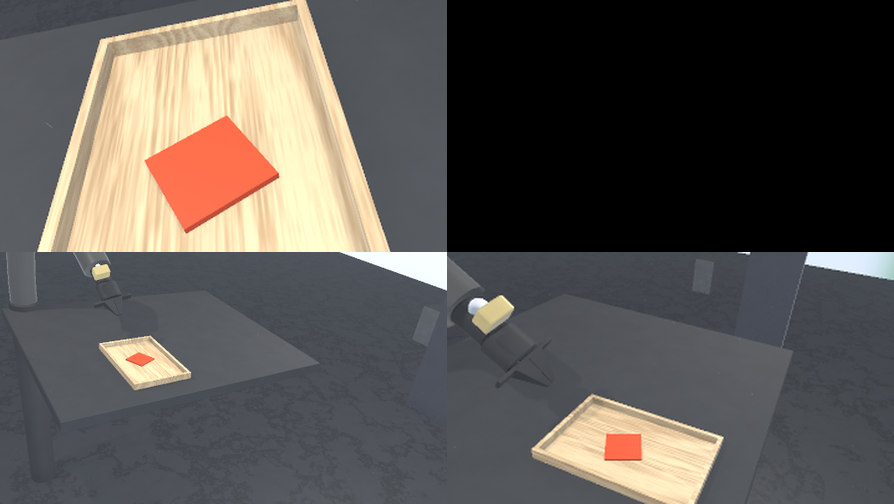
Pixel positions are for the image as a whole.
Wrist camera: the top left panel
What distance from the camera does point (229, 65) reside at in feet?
0.989

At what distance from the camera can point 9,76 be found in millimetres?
357

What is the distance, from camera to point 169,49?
330mm

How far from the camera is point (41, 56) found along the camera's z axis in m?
0.368

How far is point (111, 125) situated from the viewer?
0.931ft

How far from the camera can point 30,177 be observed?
0.887 feet

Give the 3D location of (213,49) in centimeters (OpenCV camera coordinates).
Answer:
(-0.7, -5.5, 31.9)

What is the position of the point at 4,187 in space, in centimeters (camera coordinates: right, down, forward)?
(-13.1, 3.7, 26.9)

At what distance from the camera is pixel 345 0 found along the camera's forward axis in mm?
332

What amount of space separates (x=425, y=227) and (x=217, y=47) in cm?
18.4

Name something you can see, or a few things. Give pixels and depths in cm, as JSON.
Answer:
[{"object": "tile", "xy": [209, 173], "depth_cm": 23.5}, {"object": "tray", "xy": [255, 246], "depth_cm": 20.4}]

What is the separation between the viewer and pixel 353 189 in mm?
199
